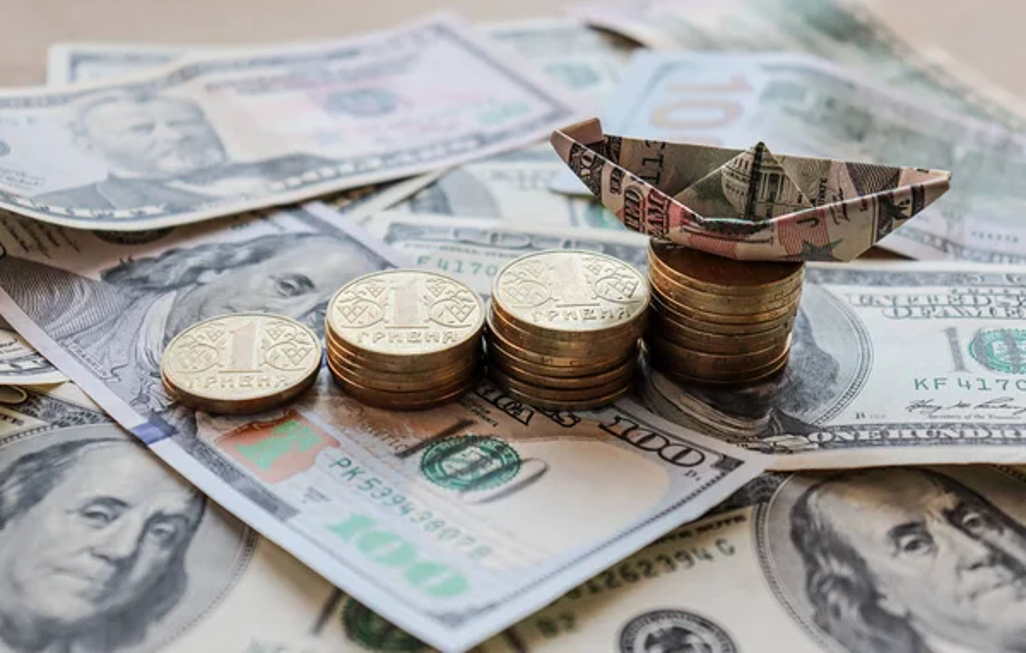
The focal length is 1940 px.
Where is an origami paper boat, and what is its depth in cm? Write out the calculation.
Pixel: (748, 197)
Opposite edges: (560, 156), (943, 194)
Apparent size = √((943 − 560)² + (194 − 156)²) = 385 px
Actual size ≈ 6.2 cm
Depth = focal length × actual size / apparent size = 1940 × 6.2 / 385 = 31.2 cm
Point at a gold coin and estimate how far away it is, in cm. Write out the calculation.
Pixel: (240, 363)
Opposite edges: (161, 373), (320, 352)
Apparent size = √((320 − 161)² + (373 − 352)²) = 160 px
Actual size ≈ 2.6 cm
Depth = focal length × actual size / apparent size = 1940 × 2.6 / 160 = 31.5 cm
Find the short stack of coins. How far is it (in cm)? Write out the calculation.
Pixel: (566, 329)
Opposite edges: (508, 394), (625, 264)
Apparent size = √((625 − 508)² + (394 − 264)²) = 175 px
Actual size ≈ 2.8 cm
Depth = focal length × actual size / apparent size = 1940 × 2.8 / 175 = 31.0 cm
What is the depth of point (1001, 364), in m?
0.329
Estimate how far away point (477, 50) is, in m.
0.446
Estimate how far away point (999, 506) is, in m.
0.302
